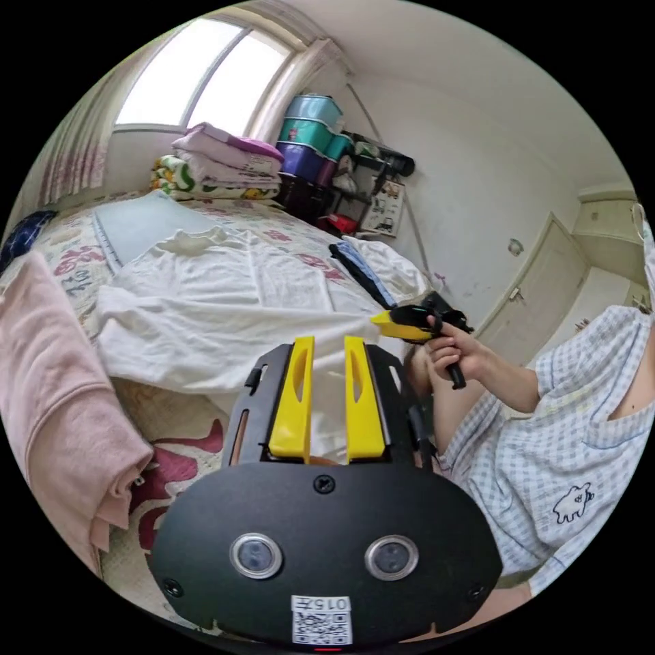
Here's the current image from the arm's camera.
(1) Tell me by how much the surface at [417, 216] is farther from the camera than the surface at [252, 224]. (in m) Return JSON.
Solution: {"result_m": 1.38}
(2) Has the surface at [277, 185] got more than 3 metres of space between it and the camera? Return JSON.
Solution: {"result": false}
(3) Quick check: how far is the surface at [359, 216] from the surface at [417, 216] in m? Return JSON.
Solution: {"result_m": 0.89}
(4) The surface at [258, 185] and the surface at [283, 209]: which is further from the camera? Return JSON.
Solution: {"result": "surface at [283, 209]"}
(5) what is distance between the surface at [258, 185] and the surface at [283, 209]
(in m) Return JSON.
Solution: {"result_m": 0.54}
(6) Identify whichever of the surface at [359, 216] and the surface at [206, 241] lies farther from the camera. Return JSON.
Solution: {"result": "surface at [359, 216]"}
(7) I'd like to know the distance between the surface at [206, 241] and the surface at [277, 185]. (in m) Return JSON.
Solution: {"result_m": 1.57}
